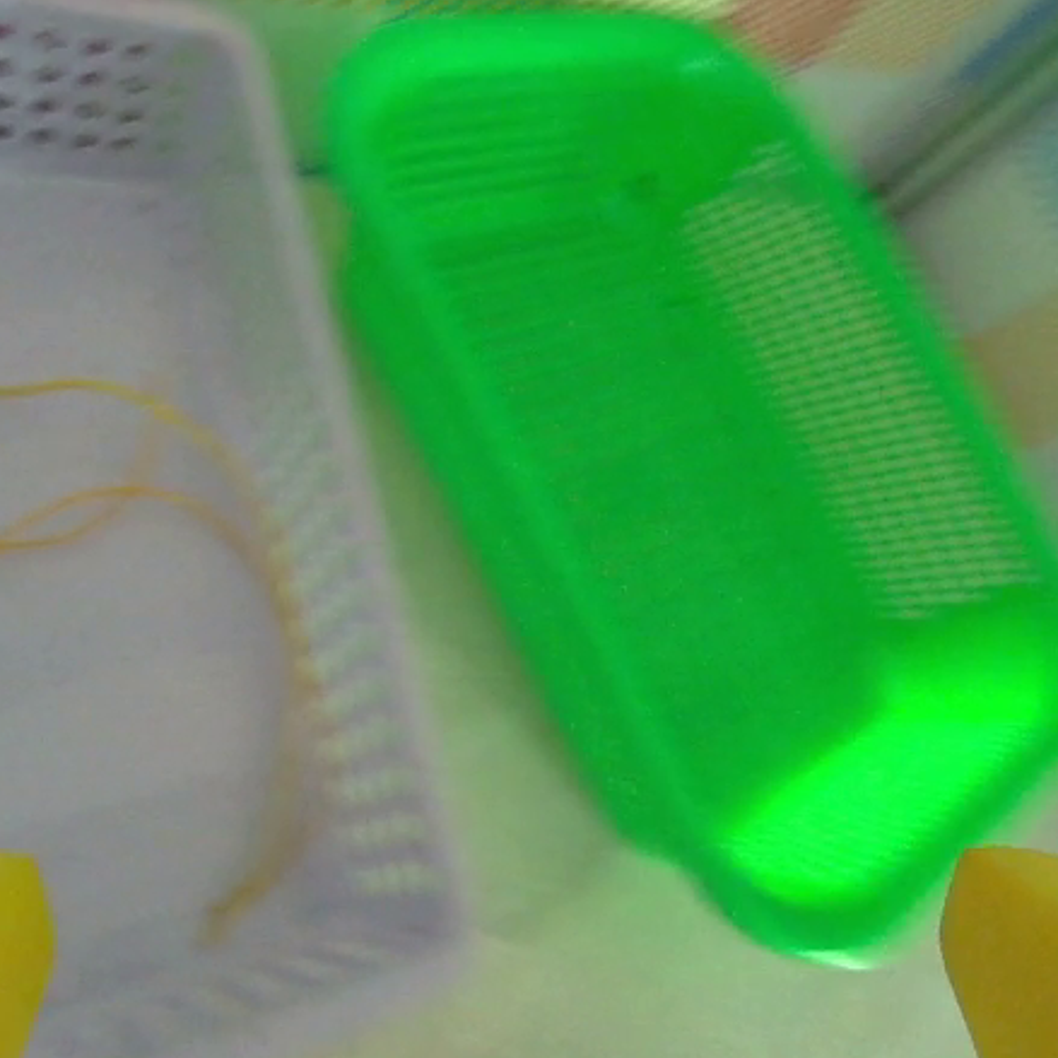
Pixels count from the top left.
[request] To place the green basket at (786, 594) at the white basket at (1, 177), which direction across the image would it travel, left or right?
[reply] left
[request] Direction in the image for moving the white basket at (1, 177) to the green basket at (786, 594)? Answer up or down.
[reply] down
